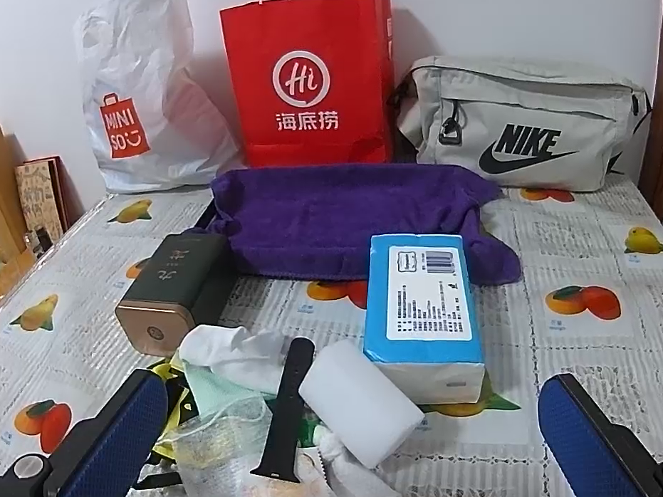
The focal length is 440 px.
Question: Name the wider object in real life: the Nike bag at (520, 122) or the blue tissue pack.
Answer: The Nike bag.

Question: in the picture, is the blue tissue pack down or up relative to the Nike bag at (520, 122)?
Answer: Down.

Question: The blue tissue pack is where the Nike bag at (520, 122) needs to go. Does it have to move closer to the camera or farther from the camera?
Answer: Closer.

